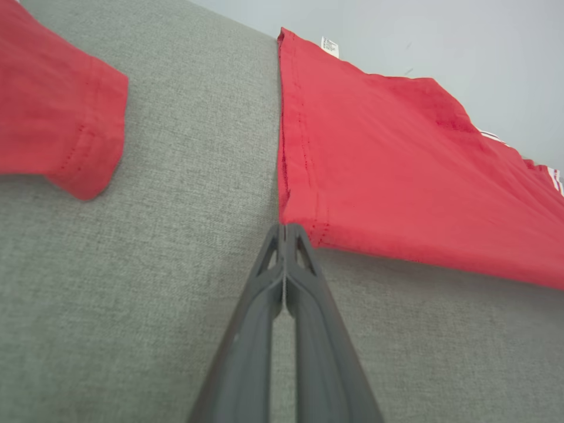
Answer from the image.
The depth at point (4, 251) is 9.8 centimetres.
From the viewpoint of this photo, point (516, 201) is 25.6 centimetres away.
Along the camera's viewing axis, point (540, 61) is 52.6 centimetres out.
The camera sees point (6, 357) at a depth of 8.6 centimetres.
Of point (496, 314) and point (445, 371), the camera is closer to point (445, 371).
The camera sees point (442, 236) at a depth of 17.2 centimetres.
The distance from point (540, 61) to point (445, 371) is 67.9 centimetres.
